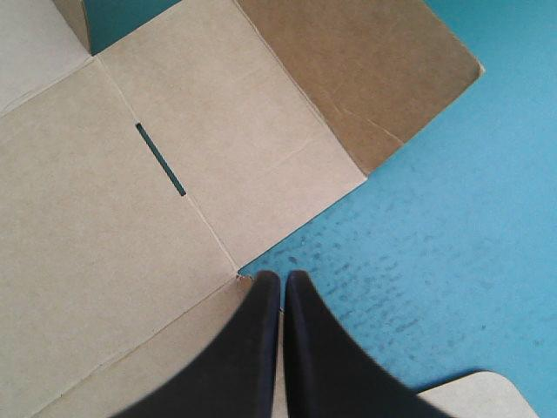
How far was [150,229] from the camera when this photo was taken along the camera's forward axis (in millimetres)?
272

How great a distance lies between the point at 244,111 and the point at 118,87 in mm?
87

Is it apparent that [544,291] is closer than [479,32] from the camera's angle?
Yes

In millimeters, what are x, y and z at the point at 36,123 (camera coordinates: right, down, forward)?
(-159, -43, 287)

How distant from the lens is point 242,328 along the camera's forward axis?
0.287 ft

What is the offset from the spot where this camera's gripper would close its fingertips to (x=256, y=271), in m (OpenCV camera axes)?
(-0.014, 0.020, 0.148)

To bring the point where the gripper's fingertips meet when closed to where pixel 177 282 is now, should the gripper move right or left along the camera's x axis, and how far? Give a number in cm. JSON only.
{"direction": "left", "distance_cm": 6.3}

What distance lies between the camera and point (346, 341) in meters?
0.084

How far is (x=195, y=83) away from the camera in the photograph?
0.294 metres

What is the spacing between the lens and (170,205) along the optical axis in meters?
0.276

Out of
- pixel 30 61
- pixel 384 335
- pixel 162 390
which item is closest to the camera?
pixel 162 390

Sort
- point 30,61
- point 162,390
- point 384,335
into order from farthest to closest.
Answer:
1. point 30,61
2. point 384,335
3. point 162,390

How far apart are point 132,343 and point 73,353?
35 millimetres

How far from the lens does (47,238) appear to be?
0.888 ft

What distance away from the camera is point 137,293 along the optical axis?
0.867 ft

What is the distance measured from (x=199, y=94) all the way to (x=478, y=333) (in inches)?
9.16

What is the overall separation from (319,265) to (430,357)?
8.4cm

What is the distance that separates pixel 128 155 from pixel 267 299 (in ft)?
0.693

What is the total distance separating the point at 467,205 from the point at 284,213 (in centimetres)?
11.9

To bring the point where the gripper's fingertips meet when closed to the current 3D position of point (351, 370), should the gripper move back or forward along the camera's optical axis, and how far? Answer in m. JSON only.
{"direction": "back", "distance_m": 0.049}

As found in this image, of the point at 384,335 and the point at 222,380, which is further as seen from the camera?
the point at 384,335

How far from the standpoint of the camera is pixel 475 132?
0.292 metres

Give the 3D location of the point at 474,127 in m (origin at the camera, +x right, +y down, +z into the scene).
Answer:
(0.133, -0.041, 0.292)

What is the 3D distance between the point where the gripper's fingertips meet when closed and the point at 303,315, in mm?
30

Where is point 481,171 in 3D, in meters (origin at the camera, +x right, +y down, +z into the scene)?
(0.135, -0.011, 0.285)

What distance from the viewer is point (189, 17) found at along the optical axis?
12.01 inches
